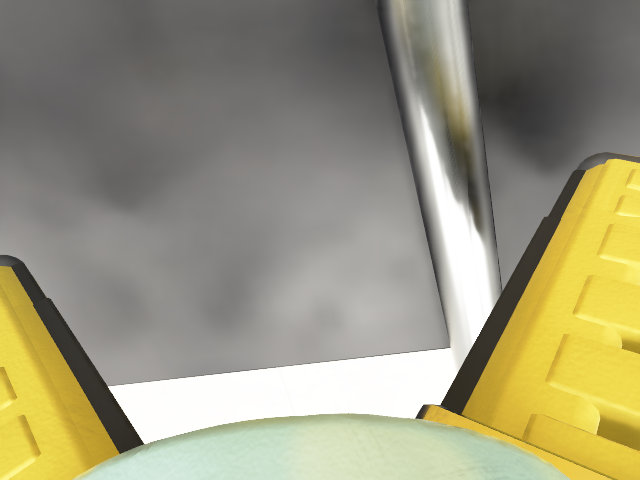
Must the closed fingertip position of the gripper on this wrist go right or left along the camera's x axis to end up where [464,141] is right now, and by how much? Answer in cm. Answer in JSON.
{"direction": "right", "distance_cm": 3.2}

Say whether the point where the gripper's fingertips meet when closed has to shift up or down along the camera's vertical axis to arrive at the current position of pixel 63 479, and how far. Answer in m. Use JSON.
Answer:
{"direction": "down", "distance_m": 0.024}

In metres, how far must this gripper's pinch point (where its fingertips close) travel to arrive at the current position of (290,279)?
0.029

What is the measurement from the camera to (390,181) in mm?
128

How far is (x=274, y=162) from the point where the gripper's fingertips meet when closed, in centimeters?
2.5

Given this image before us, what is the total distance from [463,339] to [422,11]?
0.085 meters

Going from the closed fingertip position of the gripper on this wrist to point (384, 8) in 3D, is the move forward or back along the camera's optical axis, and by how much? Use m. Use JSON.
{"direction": "back", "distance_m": 0.026}

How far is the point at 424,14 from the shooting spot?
3.53 inches

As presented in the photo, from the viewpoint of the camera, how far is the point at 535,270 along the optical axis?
83 mm

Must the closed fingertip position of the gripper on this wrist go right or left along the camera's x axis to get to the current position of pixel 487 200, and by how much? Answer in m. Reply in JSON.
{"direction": "right", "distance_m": 0.041}

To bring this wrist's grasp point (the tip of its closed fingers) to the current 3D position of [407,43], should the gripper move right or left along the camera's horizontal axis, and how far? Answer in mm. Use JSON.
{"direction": "right", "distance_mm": 19}

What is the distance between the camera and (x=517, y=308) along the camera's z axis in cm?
7.7

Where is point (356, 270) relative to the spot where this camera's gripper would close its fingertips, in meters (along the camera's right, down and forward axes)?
(0.014, 0.003, 0.027)

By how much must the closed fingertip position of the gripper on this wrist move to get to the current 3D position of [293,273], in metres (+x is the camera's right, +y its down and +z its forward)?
(-0.003, 0.004, 0.027)

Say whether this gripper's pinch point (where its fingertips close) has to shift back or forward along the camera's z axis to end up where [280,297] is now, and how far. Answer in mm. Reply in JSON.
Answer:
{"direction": "forward", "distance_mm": 33}

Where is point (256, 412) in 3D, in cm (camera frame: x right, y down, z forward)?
(-20.1, 54.5, 168.0)

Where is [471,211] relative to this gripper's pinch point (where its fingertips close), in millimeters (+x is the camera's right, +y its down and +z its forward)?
(37, -11, -4)

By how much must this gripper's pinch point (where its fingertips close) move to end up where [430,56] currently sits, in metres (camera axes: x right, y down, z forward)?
(0.024, -0.037, -0.024)
